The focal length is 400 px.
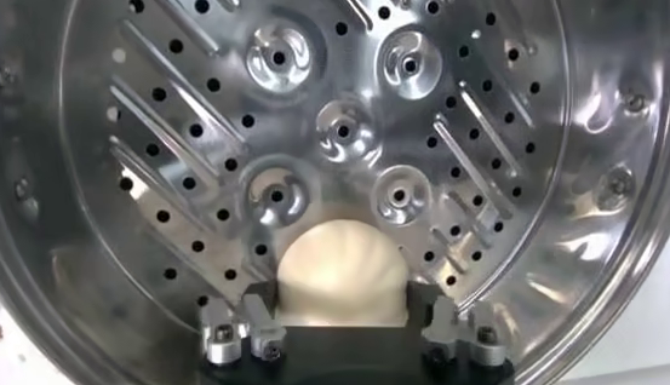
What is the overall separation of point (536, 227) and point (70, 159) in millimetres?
276

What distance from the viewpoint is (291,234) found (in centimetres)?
22.7

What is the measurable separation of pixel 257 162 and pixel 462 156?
120mm

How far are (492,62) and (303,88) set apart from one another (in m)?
0.11

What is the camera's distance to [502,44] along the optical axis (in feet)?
0.75

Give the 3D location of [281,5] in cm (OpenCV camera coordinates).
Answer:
(-2.7, -9.3, 19.6)

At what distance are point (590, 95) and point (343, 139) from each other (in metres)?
0.14

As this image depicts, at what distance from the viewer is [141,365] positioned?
0.17 metres

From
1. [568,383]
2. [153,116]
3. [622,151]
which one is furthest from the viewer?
[568,383]

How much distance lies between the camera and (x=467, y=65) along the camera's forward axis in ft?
0.74

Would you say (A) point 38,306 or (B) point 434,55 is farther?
(B) point 434,55

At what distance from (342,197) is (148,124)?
0.355 feet

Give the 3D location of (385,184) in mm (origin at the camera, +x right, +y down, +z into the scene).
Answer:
(29, -5, 231)

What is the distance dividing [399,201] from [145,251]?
0.502 feet

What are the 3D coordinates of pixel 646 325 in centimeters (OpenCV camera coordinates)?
(39.5, 16.8, 51.0)

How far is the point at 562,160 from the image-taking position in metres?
0.25

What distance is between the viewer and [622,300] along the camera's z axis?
19.4cm

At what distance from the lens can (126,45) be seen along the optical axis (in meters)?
0.18

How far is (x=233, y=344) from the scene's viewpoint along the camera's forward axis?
0.14 m

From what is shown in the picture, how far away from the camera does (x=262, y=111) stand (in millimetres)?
205

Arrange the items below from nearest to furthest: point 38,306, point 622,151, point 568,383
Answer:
point 38,306 < point 622,151 < point 568,383

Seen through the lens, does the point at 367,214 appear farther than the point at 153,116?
Yes

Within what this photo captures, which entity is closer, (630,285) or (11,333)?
(630,285)
